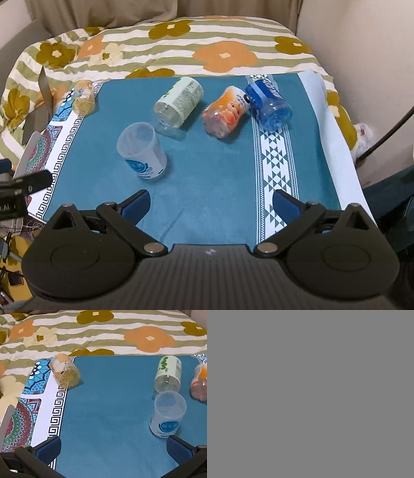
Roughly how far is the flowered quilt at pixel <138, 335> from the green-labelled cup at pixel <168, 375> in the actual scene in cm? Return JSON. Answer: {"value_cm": 65.0}
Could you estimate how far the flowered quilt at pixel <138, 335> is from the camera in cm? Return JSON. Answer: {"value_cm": 90.1}
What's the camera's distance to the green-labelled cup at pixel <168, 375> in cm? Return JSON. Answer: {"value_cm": 32.9}
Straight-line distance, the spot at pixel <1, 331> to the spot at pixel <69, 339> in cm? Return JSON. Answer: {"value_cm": 66.5}
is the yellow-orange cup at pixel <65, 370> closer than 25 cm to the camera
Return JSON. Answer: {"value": false}
